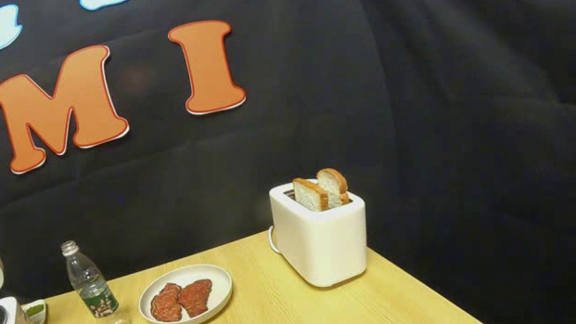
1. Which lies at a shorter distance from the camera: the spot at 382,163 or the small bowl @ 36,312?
the small bowl @ 36,312
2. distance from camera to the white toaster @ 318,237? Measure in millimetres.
451 mm
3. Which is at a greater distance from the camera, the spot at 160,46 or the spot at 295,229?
the spot at 160,46
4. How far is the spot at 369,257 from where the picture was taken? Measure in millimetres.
552 mm
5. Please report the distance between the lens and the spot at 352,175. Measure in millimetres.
874 mm
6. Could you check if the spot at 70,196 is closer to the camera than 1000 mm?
yes
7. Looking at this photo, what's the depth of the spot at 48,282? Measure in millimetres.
580 mm
